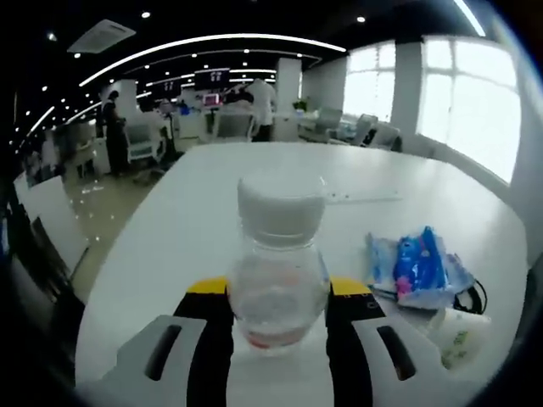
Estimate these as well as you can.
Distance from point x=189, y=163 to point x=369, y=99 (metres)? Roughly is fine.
around 2.49 metres
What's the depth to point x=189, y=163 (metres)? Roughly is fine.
around 0.58 metres
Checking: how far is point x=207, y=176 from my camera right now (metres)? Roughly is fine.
around 0.49 metres
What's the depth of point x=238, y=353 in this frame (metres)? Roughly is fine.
around 0.13 metres
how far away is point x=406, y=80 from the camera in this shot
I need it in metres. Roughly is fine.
around 1.42 metres
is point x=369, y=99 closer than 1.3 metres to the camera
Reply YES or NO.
NO
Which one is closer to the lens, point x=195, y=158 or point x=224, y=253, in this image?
point x=224, y=253
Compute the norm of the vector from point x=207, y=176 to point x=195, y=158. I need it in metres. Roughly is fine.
around 0.21 metres
